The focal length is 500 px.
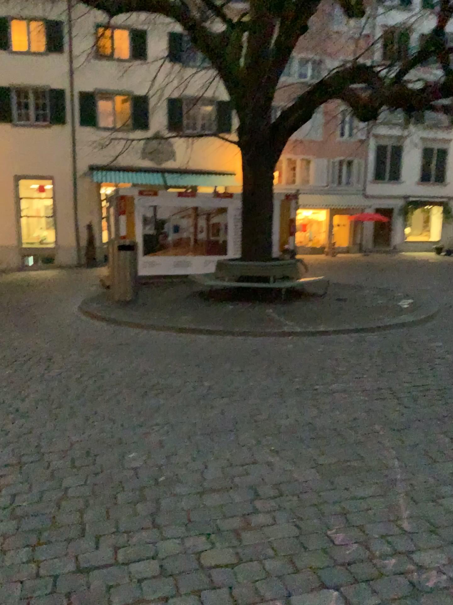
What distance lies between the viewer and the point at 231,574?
6.87 feet

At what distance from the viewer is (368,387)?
4578 millimetres

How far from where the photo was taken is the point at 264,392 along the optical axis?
4.48 meters

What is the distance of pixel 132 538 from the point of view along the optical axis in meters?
2.32

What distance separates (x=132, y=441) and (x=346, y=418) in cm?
162

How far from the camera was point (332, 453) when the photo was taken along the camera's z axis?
3.22 meters

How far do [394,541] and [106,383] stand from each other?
3034 mm

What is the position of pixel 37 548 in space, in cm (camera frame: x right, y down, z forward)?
(-84, 113, 225)

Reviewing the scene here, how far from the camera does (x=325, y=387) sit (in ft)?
15.1

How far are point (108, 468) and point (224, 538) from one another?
0.98 m

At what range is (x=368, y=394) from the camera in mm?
4383

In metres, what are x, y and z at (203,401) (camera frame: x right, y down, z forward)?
(-0.19, 0.89, 4.22)

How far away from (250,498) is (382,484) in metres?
0.77

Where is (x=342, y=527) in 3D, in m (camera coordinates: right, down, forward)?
(0.56, 1.12, 2.42)

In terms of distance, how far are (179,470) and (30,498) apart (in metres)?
0.83

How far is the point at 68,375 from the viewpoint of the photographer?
482 centimetres

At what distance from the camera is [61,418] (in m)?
3.79
